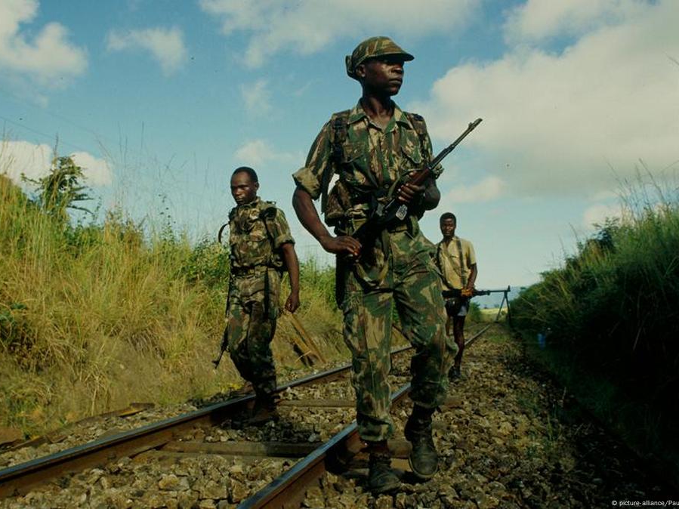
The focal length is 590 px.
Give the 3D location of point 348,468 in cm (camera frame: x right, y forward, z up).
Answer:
(5, 360, -130)

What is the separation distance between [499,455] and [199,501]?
6.50ft

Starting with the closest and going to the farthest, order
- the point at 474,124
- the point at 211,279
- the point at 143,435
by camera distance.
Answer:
1. the point at 474,124
2. the point at 143,435
3. the point at 211,279

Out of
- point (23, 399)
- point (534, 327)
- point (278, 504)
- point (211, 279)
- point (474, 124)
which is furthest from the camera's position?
point (534, 327)

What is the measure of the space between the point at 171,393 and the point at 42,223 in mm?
2413

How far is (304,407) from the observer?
5775mm

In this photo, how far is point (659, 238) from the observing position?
19.5 feet

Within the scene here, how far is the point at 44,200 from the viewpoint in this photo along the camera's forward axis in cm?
696

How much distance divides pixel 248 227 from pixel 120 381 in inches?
89.9

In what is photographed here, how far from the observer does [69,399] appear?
5.40 meters

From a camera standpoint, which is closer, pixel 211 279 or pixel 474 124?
pixel 474 124

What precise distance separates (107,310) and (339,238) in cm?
425

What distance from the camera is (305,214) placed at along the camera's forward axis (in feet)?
11.0

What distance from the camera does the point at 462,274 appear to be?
25.3ft

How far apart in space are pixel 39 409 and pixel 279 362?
4504mm

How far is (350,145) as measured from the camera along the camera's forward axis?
11.1ft

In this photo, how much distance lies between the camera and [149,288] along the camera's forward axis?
24.0ft

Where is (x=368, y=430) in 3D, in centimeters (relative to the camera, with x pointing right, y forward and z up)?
(16, 326, -96)

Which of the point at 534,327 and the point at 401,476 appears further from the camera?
the point at 534,327

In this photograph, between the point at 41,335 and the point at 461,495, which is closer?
the point at 461,495

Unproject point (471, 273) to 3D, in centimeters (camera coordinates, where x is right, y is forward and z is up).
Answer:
(171, 775, -25)

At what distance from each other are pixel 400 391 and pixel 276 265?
5.63 ft

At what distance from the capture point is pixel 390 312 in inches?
136
